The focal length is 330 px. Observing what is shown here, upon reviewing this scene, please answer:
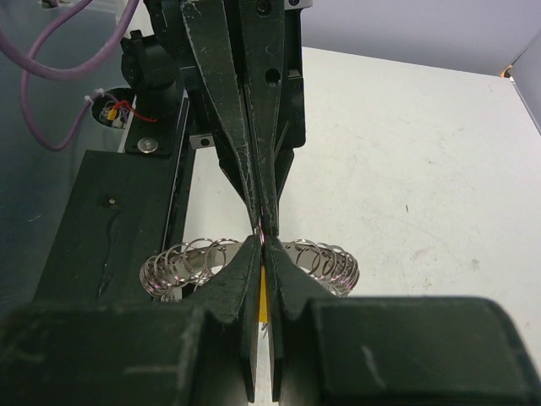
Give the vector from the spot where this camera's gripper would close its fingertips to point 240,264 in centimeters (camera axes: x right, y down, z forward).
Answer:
(-0.6, 0.1, -4.3)

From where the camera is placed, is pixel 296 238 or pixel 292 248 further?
pixel 296 238

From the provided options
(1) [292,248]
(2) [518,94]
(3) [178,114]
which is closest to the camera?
(1) [292,248]

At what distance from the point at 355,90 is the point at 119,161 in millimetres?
468

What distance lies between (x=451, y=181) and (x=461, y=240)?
11.7cm

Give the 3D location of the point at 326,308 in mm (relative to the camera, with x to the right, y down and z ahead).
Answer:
(6, 11, 34)

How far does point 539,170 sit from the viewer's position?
642mm

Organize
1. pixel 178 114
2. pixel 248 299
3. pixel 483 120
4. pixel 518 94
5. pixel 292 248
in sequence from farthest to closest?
pixel 518 94 > pixel 483 120 > pixel 178 114 > pixel 292 248 > pixel 248 299

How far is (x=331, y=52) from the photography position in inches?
28.68

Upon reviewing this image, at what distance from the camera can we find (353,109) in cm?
64.3

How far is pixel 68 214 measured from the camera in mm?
439

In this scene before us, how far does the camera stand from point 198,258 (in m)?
0.181

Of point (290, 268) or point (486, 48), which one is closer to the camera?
point (290, 268)

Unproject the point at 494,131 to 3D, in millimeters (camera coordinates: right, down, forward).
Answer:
(467, -145, 680)

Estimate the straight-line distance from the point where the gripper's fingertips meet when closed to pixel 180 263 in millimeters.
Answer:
59

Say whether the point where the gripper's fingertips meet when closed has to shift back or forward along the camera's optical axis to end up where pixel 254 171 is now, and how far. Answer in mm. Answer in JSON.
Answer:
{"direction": "forward", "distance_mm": 21}

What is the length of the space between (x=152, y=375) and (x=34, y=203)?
51.1 centimetres

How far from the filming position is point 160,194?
47.9cm

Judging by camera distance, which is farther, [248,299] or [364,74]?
[364,74]

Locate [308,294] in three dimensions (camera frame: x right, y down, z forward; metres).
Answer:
(0.010, 0.023, 0.082)

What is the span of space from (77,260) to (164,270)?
28.7 centimetres

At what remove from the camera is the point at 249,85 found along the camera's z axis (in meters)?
0.170

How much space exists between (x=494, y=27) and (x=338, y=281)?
830 millimetres

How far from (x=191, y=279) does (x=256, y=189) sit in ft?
0.209

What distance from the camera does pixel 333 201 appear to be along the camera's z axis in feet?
1.716

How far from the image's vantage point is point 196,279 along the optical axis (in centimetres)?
18.6

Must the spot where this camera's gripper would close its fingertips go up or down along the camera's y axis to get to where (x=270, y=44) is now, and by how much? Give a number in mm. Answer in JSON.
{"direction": "up", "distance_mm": 98}
